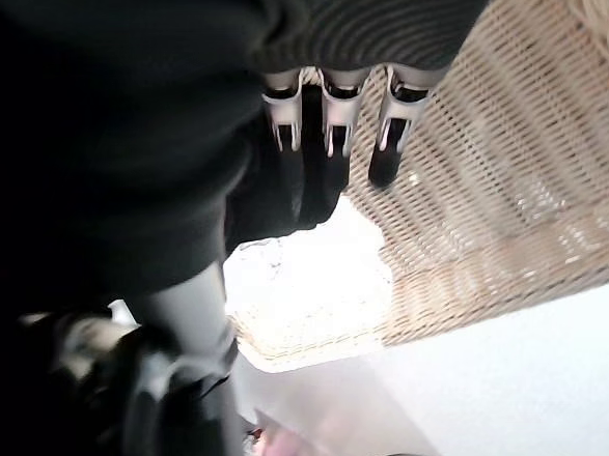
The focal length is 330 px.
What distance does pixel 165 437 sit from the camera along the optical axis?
122mm

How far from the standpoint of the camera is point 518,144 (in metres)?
0.280

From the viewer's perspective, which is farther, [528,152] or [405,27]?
[528,152]

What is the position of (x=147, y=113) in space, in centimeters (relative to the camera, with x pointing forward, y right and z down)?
(7.1, -3.4, -2.4)

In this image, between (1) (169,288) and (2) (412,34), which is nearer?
(2) (412,34)

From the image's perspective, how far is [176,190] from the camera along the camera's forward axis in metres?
0.085

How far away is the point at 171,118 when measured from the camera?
0.242 ft

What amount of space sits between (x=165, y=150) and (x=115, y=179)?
0.015m

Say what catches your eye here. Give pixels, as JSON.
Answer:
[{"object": "dark cloth", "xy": [110, 121]}]

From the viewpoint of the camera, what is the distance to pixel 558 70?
25.6 centimetres

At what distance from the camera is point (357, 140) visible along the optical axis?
31.8 cm

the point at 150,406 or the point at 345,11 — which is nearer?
the point at 345,11

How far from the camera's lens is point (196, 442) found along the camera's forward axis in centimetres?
12.5

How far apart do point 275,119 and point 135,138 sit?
0.221 ft

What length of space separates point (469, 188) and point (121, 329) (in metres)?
0.297

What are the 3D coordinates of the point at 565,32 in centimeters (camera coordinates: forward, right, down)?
(24.7, 18.5, -13.8)

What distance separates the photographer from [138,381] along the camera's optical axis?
101 mm

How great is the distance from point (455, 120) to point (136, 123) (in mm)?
278
